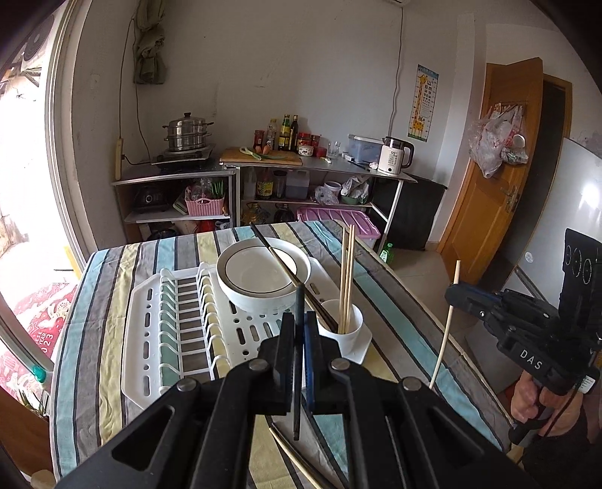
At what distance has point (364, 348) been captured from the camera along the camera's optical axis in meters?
0.33

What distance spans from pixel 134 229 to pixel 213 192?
617 millimetres

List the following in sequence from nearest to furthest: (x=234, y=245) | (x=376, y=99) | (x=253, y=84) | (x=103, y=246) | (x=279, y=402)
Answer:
(x=279, y=402) → (x=234, y=245) → (x=103, y=246) → (x=253, y=84) → (x=376, y=99)

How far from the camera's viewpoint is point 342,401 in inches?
2.57

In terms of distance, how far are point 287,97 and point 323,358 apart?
5.392 feet

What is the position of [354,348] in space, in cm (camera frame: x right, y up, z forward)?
(8.8, -13.9, 33.4)

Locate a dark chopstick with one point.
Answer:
(298,369)

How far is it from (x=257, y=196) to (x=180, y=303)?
49.84 inches

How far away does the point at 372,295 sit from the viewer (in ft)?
1.50

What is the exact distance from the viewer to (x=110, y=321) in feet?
1.02

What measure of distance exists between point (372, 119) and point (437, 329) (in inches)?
63.51

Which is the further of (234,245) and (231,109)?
(231,109)

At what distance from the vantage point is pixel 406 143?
117.5 centimetres

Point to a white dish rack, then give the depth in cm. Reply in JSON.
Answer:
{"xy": [177, 312], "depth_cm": 35.3}

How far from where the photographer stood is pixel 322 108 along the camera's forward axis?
1357 mm

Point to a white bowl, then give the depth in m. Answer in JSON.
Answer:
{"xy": [260, 278], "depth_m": 0.391}

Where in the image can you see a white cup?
(344, 333)

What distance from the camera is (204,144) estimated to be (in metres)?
1.14

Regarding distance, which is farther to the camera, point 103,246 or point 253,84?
point 253,84

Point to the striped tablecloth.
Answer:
(102, 339)

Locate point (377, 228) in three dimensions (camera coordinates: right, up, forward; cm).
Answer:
(59.8, 22.5, 164.0)

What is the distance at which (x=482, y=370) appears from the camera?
0.95m
